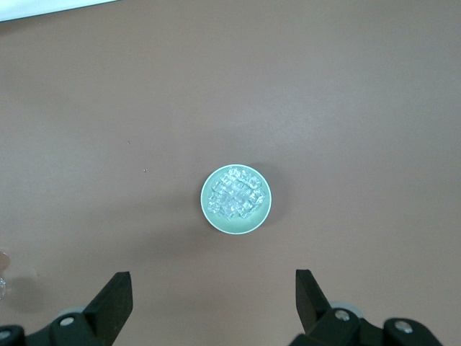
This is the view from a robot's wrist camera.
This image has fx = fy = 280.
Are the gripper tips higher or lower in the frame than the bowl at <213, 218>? lower
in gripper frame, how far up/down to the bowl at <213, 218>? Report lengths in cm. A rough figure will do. down: 7
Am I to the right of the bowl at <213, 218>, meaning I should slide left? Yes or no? yes
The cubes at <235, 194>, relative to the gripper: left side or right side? right
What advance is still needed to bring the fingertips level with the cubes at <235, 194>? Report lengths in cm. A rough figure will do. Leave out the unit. 39
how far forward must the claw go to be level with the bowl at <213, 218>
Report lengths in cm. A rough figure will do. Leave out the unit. 38
